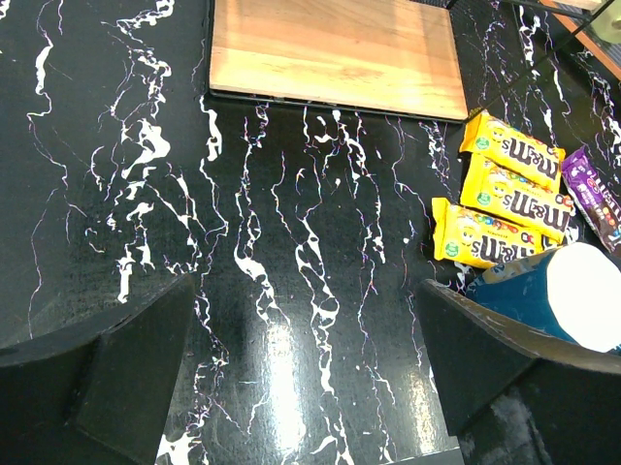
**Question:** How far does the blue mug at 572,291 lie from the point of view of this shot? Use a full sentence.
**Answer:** The distance between the camera and the blue mug at 572,291 comes out to 28.2cm.

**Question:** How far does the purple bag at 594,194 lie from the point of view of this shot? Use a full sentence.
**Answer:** The distance between the camera and the purple bag at 594,194 comes out to 44.8cm.

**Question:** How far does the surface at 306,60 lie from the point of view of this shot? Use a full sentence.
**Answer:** The distance between the camera and the surface at 306,60 comes out to 38.5cm.

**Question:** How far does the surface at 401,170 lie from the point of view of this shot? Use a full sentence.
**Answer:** The distance between the camera and the surface at 401,170 comes out to 40.1cm.

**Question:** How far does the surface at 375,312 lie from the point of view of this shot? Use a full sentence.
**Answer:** The distance between the camera and the surface at 375,312 comes out to 35.2cm.

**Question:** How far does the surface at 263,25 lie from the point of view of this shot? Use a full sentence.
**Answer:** The distance between the camera and the surface at 263,25 comes out to 38.0cm.

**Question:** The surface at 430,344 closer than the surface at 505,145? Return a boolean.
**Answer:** True

